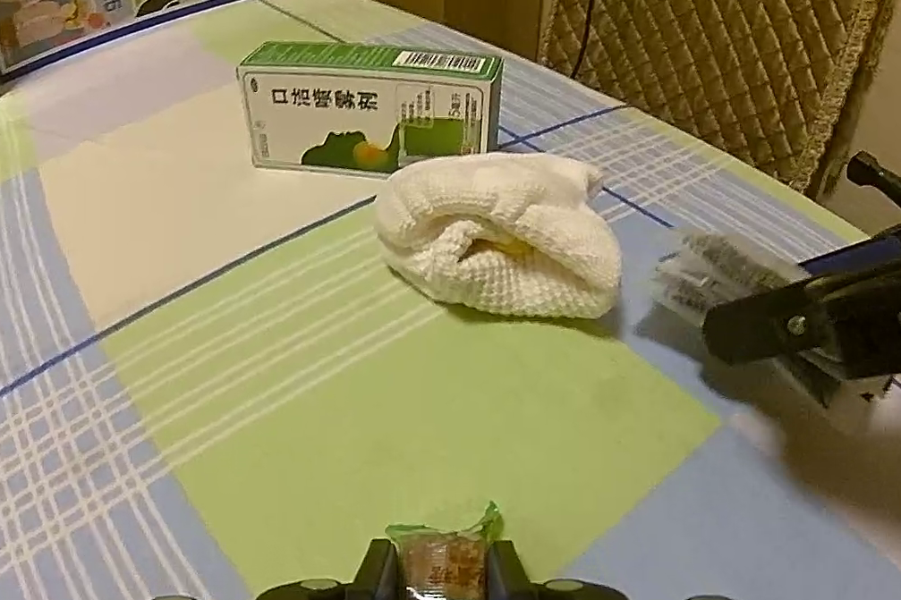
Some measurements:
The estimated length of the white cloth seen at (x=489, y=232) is 0.082 m.
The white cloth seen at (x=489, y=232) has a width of 0.056 m.
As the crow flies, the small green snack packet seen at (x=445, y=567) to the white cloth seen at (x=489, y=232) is 0.119 m.
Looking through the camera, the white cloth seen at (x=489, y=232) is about 0.218 m away.
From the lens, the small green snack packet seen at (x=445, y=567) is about 0.144 m away.
